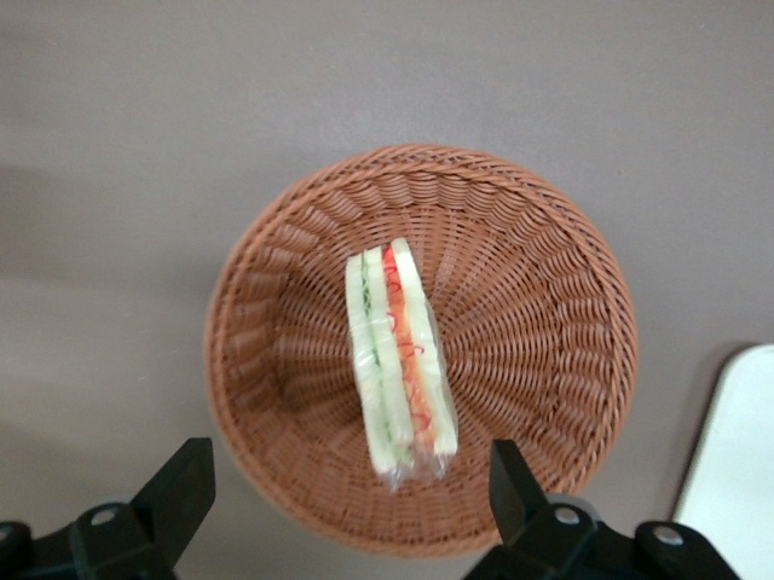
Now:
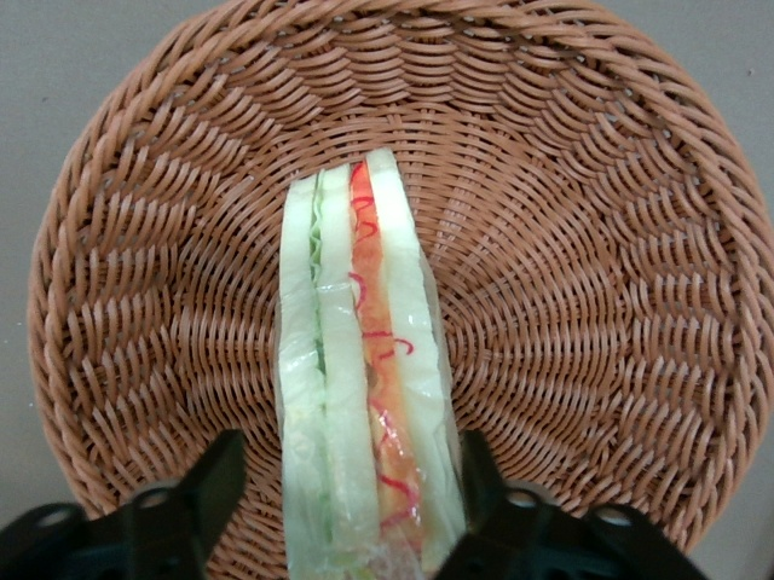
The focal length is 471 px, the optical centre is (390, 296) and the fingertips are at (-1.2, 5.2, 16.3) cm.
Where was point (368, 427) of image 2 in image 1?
[404, 390]
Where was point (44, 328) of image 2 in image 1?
[213, 351]
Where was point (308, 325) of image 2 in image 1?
[368, 341]
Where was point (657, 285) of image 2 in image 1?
[571, 306]
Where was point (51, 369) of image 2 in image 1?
[218, 373]
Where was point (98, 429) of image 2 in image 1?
[238, 410]
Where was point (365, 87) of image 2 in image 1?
[388, 201]
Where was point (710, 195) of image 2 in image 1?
[585, 257]
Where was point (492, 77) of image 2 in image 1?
[460, 194]
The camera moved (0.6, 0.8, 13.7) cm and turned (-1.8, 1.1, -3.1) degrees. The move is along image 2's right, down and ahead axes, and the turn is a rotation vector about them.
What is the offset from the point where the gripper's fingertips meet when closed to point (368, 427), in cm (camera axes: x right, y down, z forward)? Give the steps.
Same point in image 1: (404, 390)
Lens distortion: small
Corrected for the turn = (404, 390) rotated by (1.8, -1.1, 3.1) degrees = (390, 375)
Shift in y = 375 - 427 = -52 px
Pixels from centre = 375 - 296 = 79 px
Depth = (focal length * move down - pixels from centre * move ahead) / shift = (471 * 0.8 - 79 * 13.7) / (-52) = (376.8 - 1082.3) / (-52) = -705.5 / (-52) = 13.6 cm
Right of the camera = (x - centre x) * depth / focal length = (368 - 390) * 13.6 / 471 = -0.6 cm
Down from the camera = (y - centre y) * depth / focal length = (427 - 296) * 13.6 / 471 = 3.8 cm
Offset = (right, down, depth) - fingertips = (-0.6, 3.8, 13.6) - (-1.2, 5.2, 16.3) = (0.6, -1.4, -2.7) cm
Between the fingers? no
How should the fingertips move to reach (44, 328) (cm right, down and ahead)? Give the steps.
Same point in image 1: (213, 351)
Lens distortion: small
Corrected for the turn = (213, 351) rotated by (1.8, -1.1, 3.1) degrees = (201, 326)
Shift in x = 201 - 44 = 157 px
Pixels from centre = 201 - 390 = -189 px
Depth = (focal length * move right - pixels from centre * move ahead) / shift = (471 * 0.6 - (-189) * 13.7) / 157 = (282.6 - (-2589.3)) / 157 = 2871.9 / 157 = 18.3 cm
Right of the camera ≈ -13.6 cm
Down from the camera ≈ 1.2 cm
Offset = (right, down, depth) - fingertips = (-13.6, 1.2, 18.3) - (-1.2, 5.2, 16.3) = (-12.4, -4.0, 2.0) cm
Between the fingers? no
